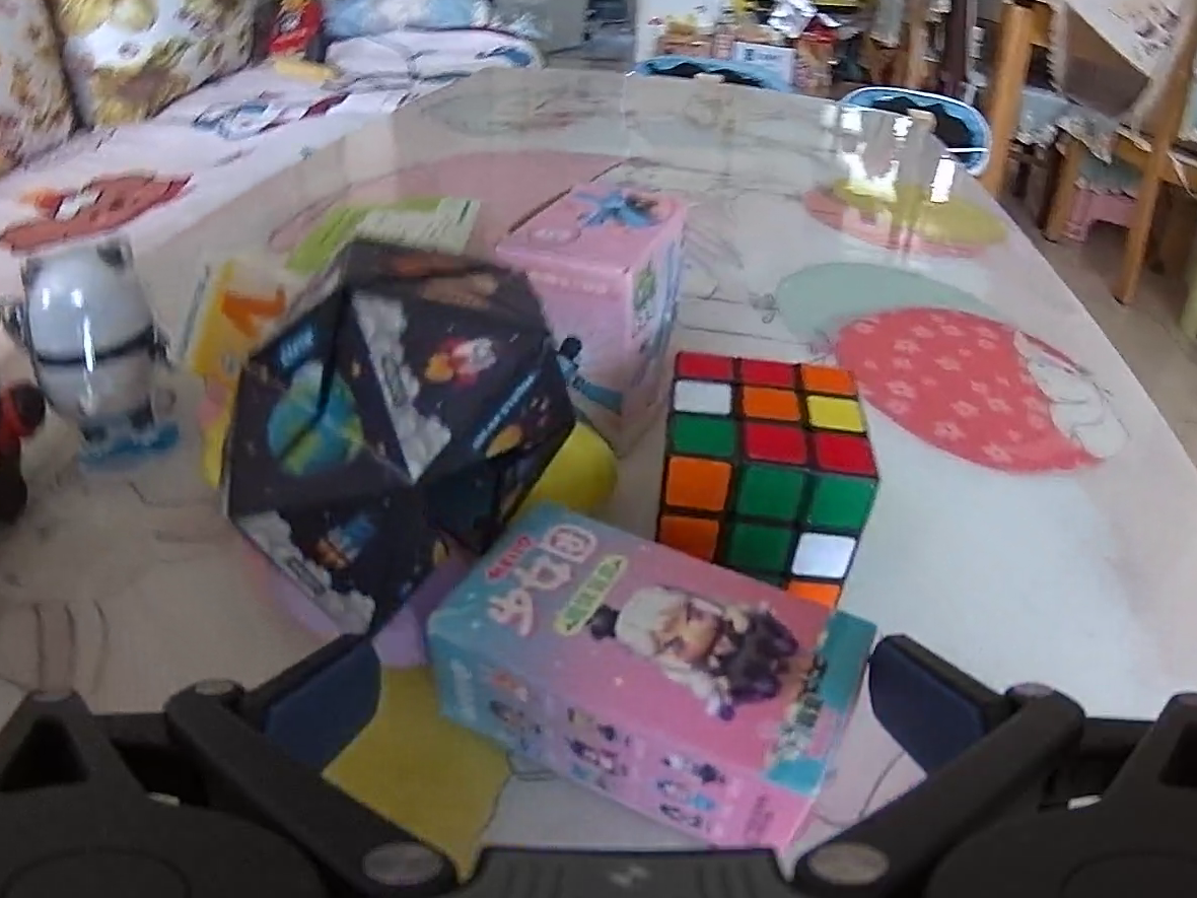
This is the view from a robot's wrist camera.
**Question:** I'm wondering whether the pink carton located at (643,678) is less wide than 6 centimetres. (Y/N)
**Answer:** Y

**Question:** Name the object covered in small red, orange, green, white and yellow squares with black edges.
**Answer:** It is a scrambled puzzle cube, like a Rubik's cube.

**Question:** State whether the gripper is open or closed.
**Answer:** Open

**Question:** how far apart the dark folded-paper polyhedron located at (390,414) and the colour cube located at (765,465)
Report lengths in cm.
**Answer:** ~7.9 centimetres

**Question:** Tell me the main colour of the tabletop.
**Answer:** White

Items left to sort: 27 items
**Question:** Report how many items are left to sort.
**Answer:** 27 items

